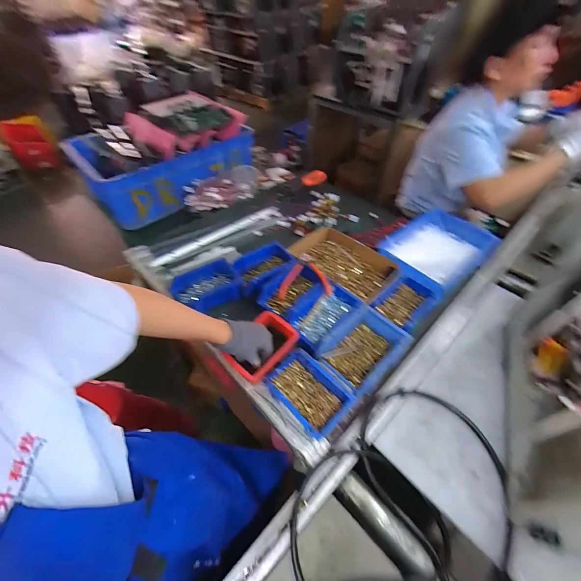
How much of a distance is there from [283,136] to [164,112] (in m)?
1.222

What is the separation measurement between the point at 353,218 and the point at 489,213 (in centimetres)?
76.6

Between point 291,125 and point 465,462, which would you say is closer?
point 465,462

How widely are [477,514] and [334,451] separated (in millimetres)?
252

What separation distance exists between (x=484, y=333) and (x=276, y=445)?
23.12 inches

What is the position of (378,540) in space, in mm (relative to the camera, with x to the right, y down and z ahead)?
(142, 404, 460)

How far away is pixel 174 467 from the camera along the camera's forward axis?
1.383ft

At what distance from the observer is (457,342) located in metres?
0.697

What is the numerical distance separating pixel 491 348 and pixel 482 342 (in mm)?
21

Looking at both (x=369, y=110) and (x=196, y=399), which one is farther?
(x=369, y=110)

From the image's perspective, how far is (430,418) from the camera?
587 mm

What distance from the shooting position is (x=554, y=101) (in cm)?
141.7

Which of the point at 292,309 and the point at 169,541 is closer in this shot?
the point at 169,541

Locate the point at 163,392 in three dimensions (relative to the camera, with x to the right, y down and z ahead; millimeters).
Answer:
(-535, 432, 1203)

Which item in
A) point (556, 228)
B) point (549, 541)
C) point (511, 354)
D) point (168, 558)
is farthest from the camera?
point (556, 228)

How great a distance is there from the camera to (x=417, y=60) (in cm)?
134.6

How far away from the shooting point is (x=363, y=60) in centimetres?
152.1

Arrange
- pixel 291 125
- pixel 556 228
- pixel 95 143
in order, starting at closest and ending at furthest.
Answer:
pixel 556 228
pixel 95 143
pixel 291 125

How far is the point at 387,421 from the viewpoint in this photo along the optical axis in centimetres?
58.6

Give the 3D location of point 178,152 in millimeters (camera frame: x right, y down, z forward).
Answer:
(-400, -492, 1016)

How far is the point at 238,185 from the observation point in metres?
1.019

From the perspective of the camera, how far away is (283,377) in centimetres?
58.3

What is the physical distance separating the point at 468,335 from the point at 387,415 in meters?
0.305
